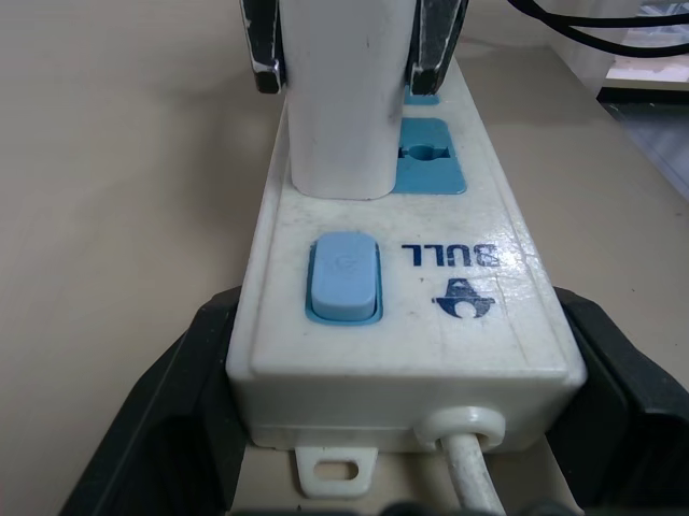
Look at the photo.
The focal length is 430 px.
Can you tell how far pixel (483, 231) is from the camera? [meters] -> Around 0.088 m.
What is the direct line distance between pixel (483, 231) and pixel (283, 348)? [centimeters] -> Around 4.8 cm.
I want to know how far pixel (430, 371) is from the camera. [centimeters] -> Around 6.7 cm.
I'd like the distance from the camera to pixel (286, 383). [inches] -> Around 2.7 in.
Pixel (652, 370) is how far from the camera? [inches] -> Around 2.6 in.
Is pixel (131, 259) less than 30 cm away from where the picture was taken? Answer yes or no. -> Yes.
